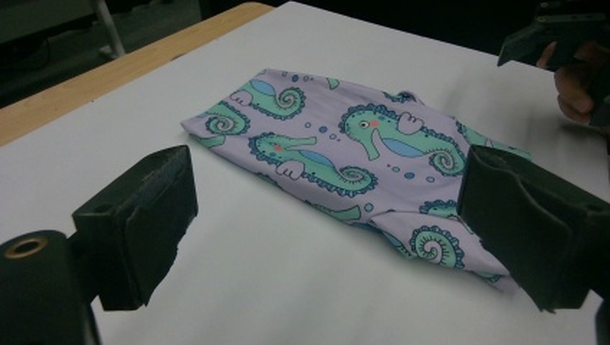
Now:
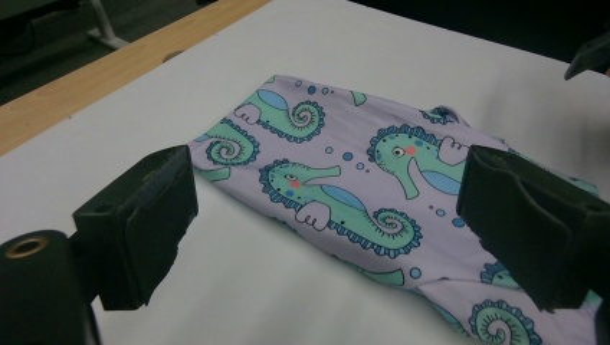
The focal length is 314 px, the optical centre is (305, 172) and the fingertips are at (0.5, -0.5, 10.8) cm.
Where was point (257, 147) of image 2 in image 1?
[248, 122]
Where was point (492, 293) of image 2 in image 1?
[428, 221]
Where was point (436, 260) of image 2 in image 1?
[386, 198]
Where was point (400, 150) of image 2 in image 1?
[366, 123]
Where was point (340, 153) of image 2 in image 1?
[316, 127]
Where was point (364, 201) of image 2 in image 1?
[334, 161]
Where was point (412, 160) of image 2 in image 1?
[375, 130]
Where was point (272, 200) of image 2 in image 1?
[258, 159]
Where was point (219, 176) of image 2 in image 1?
[215, 142]
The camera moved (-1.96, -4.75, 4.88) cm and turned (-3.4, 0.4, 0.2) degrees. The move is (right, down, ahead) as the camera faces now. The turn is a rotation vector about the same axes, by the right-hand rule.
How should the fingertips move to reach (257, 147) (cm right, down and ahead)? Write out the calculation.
Match in image 1: (248, 122)
Lens distortion: small
Without the rotation = (248, 122) rotated by (3.4, -0.4, -0.2) degrees = (245, 103)
Parallax in y = 103 - 147 = -44 px
Pixels from centre = 103 - 172 = -69 px
Depth = (focal length * move down - pixels from centre * move ahead) / parallax = (314 * (-4.75) - (-69) * 4.88) / (-44) = (-1491.5 - (-336.72)) / (-44) = -1154.78 / (-44) = 26.2 cm
Right of the camera = (x - centre x) * depth / focal length = (257 - 305) * 26.2 / 314 = -4.0 cm
Down from the camera = (y - centre y) * depth / focal length = (147 - 172) * 26.2 / 314 = -2.1 cm
From the fingertips = (right, down, depth) - fingertips = (-4.0, -2.1, 26.2) - (0.5, -0.5, 10.8) = (-4.5, -1.6, 15.4) cm
Between the fingers? no
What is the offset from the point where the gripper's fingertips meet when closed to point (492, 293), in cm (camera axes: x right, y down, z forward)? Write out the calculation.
Match in image 1: (428, 221)
Lens distortion: small
Without the rotation = (428, 221) rotated by (3.4, -0.4, -0.2) degrees = (425, 202)
Parallax in y = 202 - 293 = -91 px
Pixels from centre = 202 - 172 = 30 px
Depth = (focal length * move down - pixels from centre * move ahead) / parallax = (314 * (-4.75) - 30 * 4.88) / (-91) = (-1491.5 - 146.4) / (-91) = -1637.9 / (-91) = 18.0 cm
Right of the camera ~ 10.9 cm
Down from the camera ~ 7.0 cm
From the fingertips = (right, down, depth) - fingertips = (10.9, 7.0, 18.0) - (0.5, -0.5, 10.8) = (10.4, 7.5, 7.2) cm
Between the fingers? no
